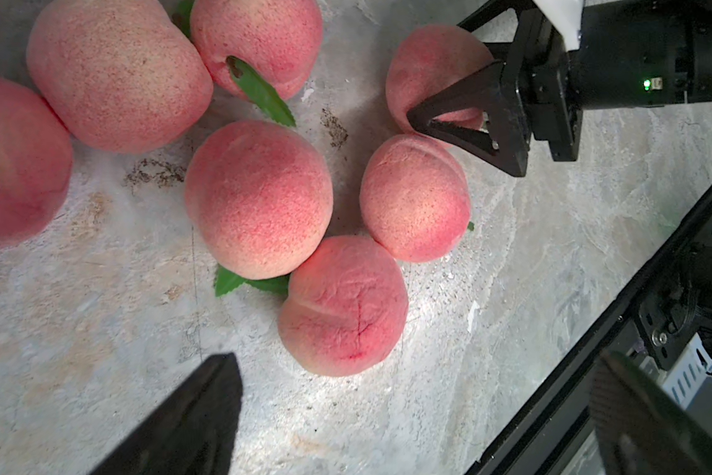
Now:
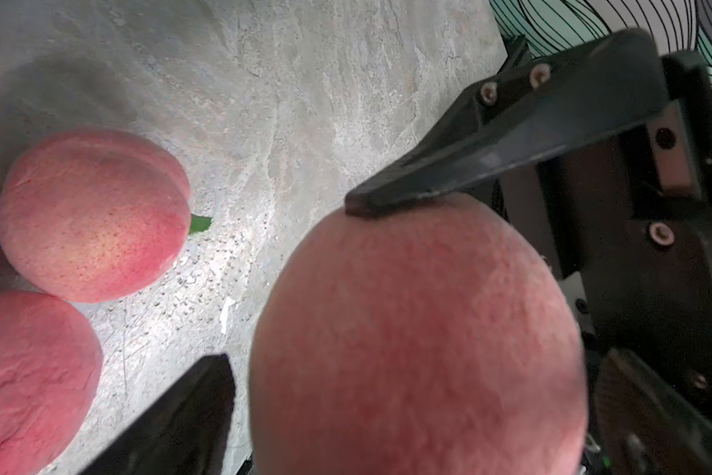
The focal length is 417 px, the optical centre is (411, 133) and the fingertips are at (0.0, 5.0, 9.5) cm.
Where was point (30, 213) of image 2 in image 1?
[385, 183]
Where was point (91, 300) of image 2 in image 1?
[405, 258]
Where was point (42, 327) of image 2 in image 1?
[385, 261]
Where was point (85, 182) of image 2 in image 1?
[417, 167]
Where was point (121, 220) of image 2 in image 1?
[436, 196]
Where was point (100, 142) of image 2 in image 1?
[423, 144]
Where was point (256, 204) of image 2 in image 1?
[502, 227]
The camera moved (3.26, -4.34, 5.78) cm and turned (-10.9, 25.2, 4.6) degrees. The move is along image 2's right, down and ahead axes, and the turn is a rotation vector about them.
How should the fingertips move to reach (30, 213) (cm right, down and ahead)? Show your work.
Match in image 1: (385, 183)
Lens distortion: small
Without the rotation = (385, 183) rotated by (10.9, -25.2, -4.6) degrees = (184, 114)
Parallax in x = 184 - 30 = 154 px
Pixels from centre = 184 - 411 = -227 px
Depth = (focal length × move right - pixels from centre × move ahead) / parallax = (417 × 3.26 - (-227) × 5.78) / 154 = (1359.42 - (-1312.06)) / 154 = 2671.48 / 154 = 17.3 cm
Right of the camera ≈ -15.9 cm
Down from the camera ≈ 3.1 cm
Offset = (right, down, depth) - fingertips = (-15.9, 3.1, 17.3) - (0.0, 5.0, 9.5) = (-15.9, -1.9, 7.8) cm
Between the fingers? no
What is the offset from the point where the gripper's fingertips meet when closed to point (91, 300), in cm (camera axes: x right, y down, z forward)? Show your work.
Match in image 1: (405, 258)
Lens distortion: small
Without the rotation = (405, 258) rotated by (10.9, -25.2, -4.6) degrees = (219, 190)
Parallax in x = 219 - 91 = 128 px
Pixels from centre = 219 - 411 = -192 px
Depth = (focal length × move right - pixels from centre × move ahead) / parallax = (417 × 3.26 - (-192) × 5.78) / 128 = (1359.42 - (-1109.76)) / 128 = 2469.18 / 128 = 19.3 cm
Right of the camera ≈ -14.9 cm
Down from the camera ≈ 7.2 cm
Offset = (right, down, depth) - fingertips = (-14.9, 7.2, 19.3) - (0.0, 5.0, 9.5) = (-14.9, 2.2, 9.8) cm
Between the fingers? no
